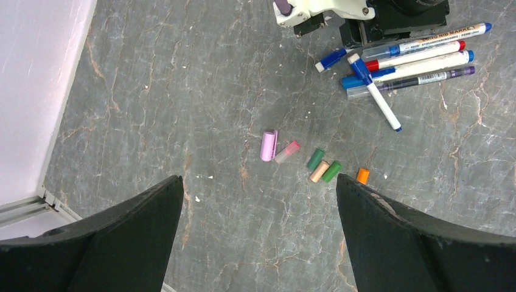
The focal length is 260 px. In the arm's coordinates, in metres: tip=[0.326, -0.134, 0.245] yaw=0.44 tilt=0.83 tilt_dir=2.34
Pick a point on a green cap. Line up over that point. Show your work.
Green cap: pixel (314, 161)
Going straight down, the gripper lands at: (314, 143)
Gap right in the picture ~ 0.002 m
Gap up in the picture ~ -0.024 m
Picture right, in the arm's axes = (cos(yaw), sin(yaw)) = (cos(0.44), sin(0.44)) = (0.905, 0.426)
Picture up, in the arm's axes = (-sin(yaw), cos(yaw)) = (-0.426, 0.905)
Move = gap right * picture right + gap up * picture up = 0.002 * (0.905, 0.426) + (-0.024) * (-0.426, 0.905) = (0.012, -0.021) m
Target = tip + move = (0.326, -0.134) + (0.012, -0.021) = (0.338, -0.155) m
Distance to move = sqrt(0.012**2 + (-0.021)**2) = 0.024 m
Lined up to begin with (within 0.02 m)? 0.024 >= 0.02, so no
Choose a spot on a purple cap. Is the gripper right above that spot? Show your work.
Purple cap: pixel (268, 153)
Going straight down, the gripper lands at: (314, 143)
Gap right in the picture ~ -0.061 m
Gap up in the picture ~ -0.014 m
Picture right, in the arm's axes = (cos(yaw), sin(yaw)) = (cos(0.44), sin(0.44)) = (0.905, 0.426)
Picture up, in the arm's axes = (-sin(yaw), cos(yaw)) = (-0.426, 0.905)
Move = gap right * picture right + gap up * picture up = -0.061 * (0.905, 0.426) + (-0.014) * (-0.426, 0.905) = (-0.049, -0.039) m
Target = tip + move = (0.326, -0.134) + (-0.049, -0.039) = (0.277, -0.173) m
Distance to move = sqrt((-0.049)**2 + (-0.039)**2) = 0.063 m
Lined up (within 0.02 m)? 0.063 >= 0.02, so no
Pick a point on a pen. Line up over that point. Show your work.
Pen: pixel (380, 52)
Going straight down, the gripper lands at: (314, 143)
Gap right in the picture ~ 0.080 m
Gap up in the picture ~ 0.116 m
Picture right, in the arm's axes = (cos(yaw), sin(yaw)) = (cos(0.44), sin(0.44)) = (0.905, 0.426)
Picture up, in the arm's axes = (-sin(yaw), cos(yaw)) = (-0.426, 0.905)
Move = gap right * picture right + gap up * picture up = 0.080 * (0.905, 0.426) + 0.116 * (-0.426, 0.905) = (0.023, 0.139) m
Target = tip + move = (0.326, -0.134) + (0.023, 0.139) = (0.349, 0.005) m
Distance to move = sqrt(0.023**2 + 0.139**2) = 0.141 m
Lined up to begin with (within 0.02 m)? 0.141 >= 0.02, so no
